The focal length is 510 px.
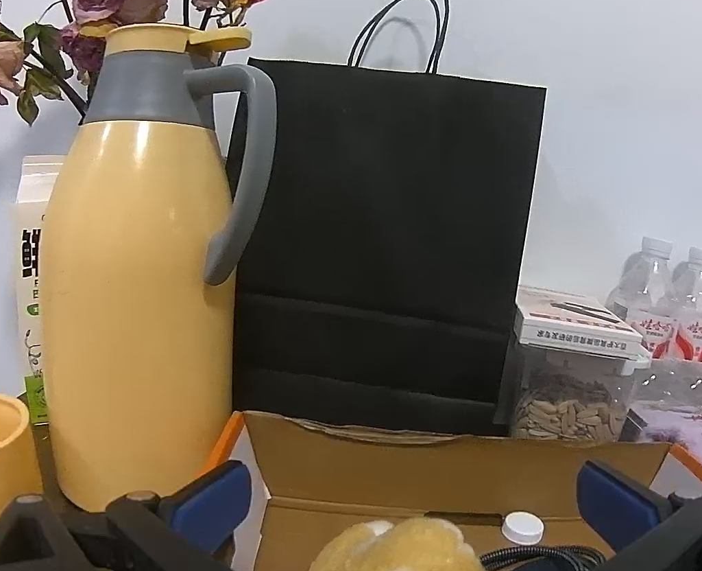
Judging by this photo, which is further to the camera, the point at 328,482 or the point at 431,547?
the point at 328,482

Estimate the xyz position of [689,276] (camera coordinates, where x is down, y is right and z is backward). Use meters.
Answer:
(-0.017, 0.362, -0.466)

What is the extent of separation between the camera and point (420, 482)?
327 mm

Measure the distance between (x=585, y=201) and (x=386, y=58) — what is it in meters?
0.25

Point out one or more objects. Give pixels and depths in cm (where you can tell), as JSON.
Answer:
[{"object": "black paper bag", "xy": [384, 237], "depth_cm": 41.1}, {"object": "white cap", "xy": [523, 526], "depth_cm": 31.4}, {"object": "cardboard box", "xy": [460, 474], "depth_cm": 32.2}, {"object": "yellow plush toy", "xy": [402, 563], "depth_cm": 17.1}, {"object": "black cable coil", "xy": [546, 560]}]

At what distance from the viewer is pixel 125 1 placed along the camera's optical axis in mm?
309

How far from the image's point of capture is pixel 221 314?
314mm

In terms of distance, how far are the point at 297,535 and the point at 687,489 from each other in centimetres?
28.2

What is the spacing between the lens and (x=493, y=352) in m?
0.40

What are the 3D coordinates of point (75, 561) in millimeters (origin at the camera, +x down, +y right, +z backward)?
(43, -47, -66)

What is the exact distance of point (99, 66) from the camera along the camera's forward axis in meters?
0.35

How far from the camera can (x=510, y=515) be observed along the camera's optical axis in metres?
0.33

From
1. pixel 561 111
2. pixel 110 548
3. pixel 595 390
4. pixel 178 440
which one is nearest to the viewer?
pixel 110 548

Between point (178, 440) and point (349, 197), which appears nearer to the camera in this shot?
point (178, 440)

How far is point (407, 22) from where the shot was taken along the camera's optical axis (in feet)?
1.58

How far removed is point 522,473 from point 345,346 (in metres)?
0.18

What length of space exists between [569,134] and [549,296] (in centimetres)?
17.7

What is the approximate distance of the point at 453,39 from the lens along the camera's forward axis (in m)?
0.48
